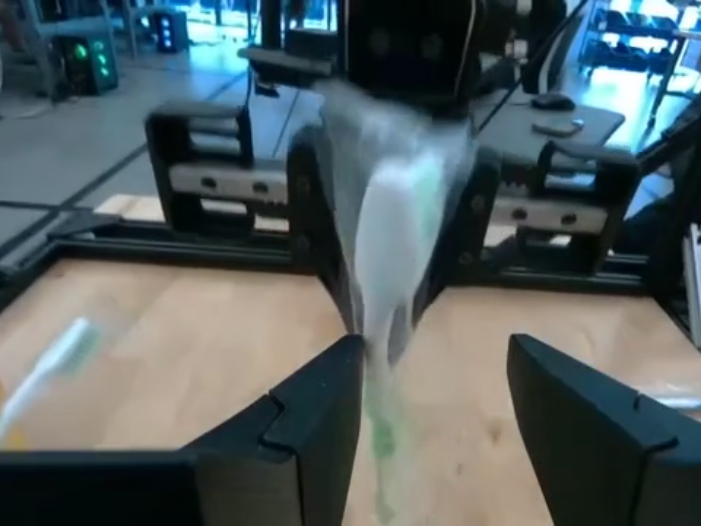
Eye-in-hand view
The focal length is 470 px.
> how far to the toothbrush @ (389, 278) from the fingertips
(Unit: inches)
approx 0.8 in
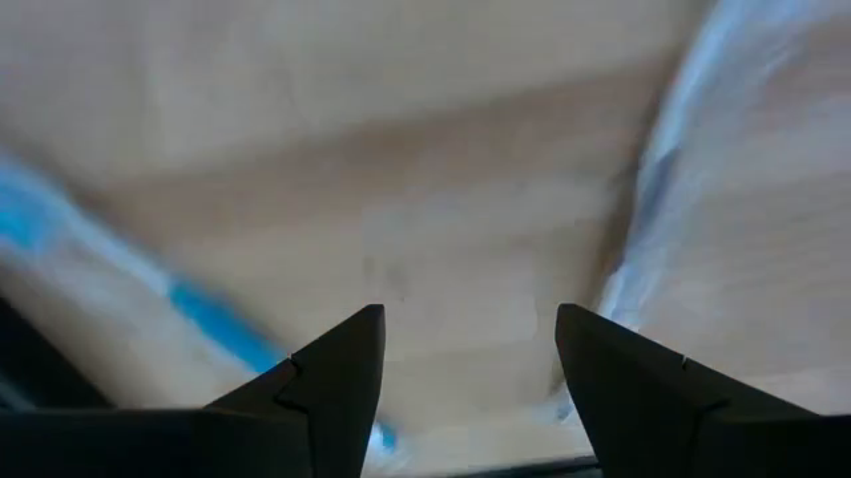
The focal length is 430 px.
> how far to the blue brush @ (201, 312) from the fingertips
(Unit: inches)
approx 4.7 in
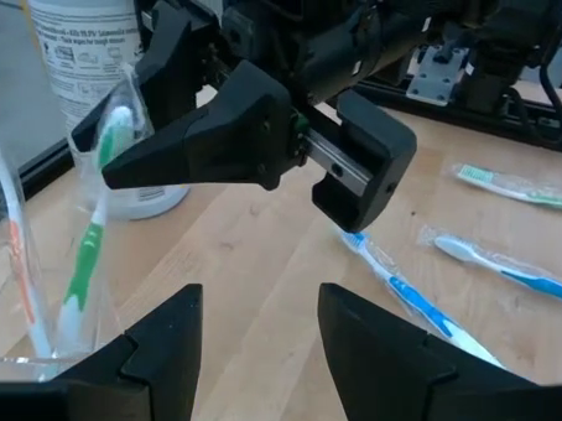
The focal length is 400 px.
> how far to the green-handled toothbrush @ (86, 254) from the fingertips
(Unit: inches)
approx 5.3 in
